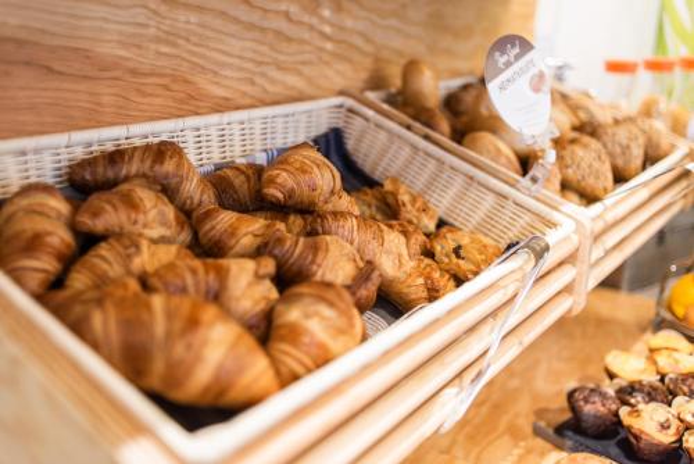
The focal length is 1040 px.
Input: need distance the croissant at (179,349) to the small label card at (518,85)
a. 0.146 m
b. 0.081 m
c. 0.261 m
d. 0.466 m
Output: d.
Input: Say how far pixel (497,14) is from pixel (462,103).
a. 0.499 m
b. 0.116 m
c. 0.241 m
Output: c.
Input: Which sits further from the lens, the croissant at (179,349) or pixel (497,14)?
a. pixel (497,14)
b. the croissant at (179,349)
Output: a.
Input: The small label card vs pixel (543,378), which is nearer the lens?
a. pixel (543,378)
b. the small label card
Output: b.
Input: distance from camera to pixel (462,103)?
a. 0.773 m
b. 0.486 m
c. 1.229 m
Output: c.
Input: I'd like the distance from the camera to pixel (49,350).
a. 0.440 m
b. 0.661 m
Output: b.
